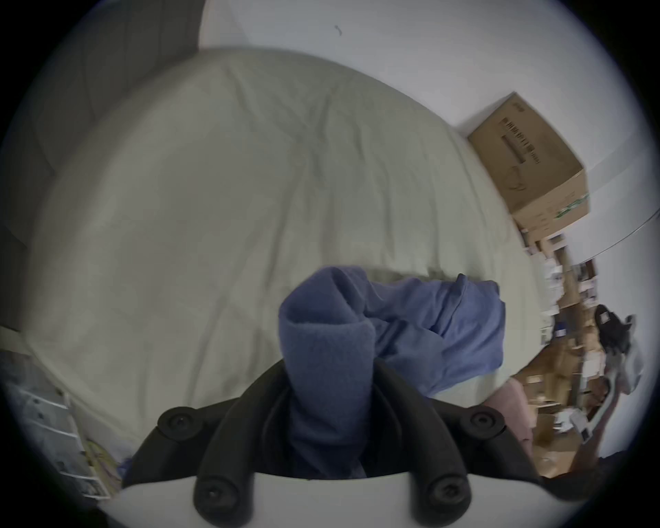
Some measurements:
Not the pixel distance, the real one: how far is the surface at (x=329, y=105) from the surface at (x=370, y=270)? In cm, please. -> roughly 38.0 cm
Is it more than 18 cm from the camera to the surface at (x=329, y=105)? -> yes
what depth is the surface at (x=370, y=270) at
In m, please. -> roughly 0.231 m
